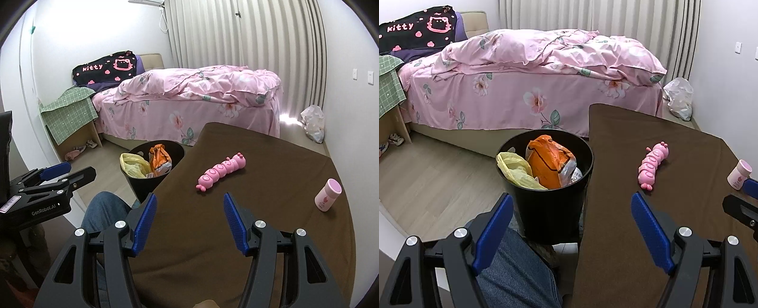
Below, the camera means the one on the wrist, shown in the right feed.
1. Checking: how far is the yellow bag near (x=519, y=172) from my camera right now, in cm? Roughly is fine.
It's 36 cm away.
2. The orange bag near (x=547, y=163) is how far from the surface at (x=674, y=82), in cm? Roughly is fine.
roughly 194 cm
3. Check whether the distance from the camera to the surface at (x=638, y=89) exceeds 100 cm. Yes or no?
No.
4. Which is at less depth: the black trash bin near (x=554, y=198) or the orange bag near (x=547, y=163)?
The black trash bin is nearer.
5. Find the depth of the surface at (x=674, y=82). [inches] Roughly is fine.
About 66 in.
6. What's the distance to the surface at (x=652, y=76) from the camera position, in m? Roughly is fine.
It's about 0.52 m away.
